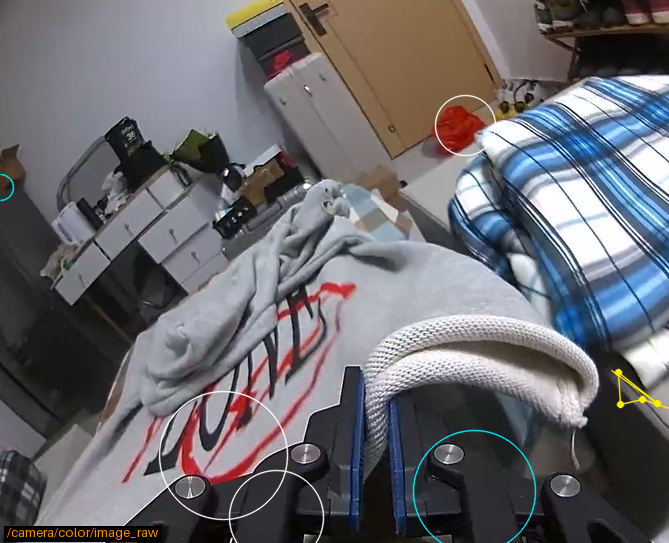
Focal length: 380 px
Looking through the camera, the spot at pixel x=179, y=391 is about 0.440 m away.
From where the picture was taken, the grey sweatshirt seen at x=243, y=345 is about 0.444 m away.
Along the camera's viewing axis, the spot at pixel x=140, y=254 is 1.985 m out.
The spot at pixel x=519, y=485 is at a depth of 0.067 m.
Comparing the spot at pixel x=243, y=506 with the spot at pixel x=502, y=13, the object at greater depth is the spot at pixel x=502, y=13.
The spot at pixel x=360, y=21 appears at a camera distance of 1.679 m.
